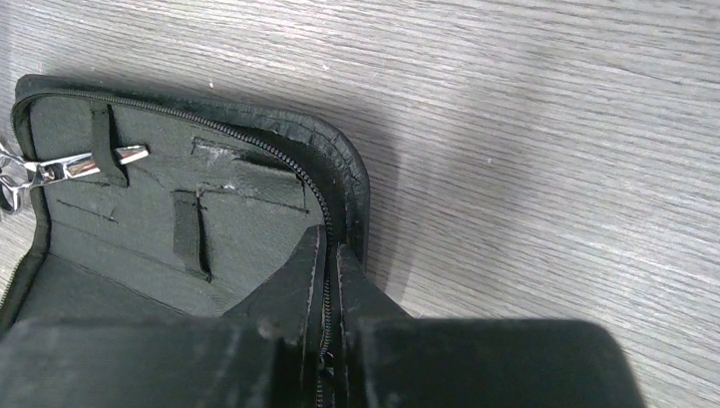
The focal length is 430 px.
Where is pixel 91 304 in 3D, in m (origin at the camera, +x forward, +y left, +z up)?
(0.238, 0.154, -0.058)

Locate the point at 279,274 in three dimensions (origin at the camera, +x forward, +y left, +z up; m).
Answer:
(0.106, 0.020, -0.018)

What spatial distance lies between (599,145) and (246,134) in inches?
4.72

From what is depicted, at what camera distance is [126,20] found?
0.648ft

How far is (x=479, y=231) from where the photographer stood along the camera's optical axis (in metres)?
0.16

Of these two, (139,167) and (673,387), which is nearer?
(673,387)

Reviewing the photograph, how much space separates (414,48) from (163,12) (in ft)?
0.39

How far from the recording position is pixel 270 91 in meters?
0.18

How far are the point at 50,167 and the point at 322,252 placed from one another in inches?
7.38

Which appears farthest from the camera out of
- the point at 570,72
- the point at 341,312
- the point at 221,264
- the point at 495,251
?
the point at 221,264

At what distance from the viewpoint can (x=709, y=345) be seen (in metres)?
0.14

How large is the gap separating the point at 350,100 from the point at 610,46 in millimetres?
85

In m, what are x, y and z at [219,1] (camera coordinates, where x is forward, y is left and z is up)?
(0.176, 0.059, 0.085)

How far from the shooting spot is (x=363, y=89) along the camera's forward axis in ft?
0.53

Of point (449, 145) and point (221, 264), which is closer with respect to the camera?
point (449, 145)

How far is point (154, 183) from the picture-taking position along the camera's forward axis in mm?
197

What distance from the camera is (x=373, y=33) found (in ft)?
0.51

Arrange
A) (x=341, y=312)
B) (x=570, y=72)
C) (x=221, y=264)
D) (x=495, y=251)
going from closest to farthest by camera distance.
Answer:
(x=341, y=312), (x=570, y=72), (x=495, y=251), (x=221, y=264)

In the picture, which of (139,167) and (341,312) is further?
(139,167)

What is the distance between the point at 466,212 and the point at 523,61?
0.175ft

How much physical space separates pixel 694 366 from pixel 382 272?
104 mm

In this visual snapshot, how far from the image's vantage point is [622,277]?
0.14m

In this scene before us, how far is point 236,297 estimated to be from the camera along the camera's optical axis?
196 mm
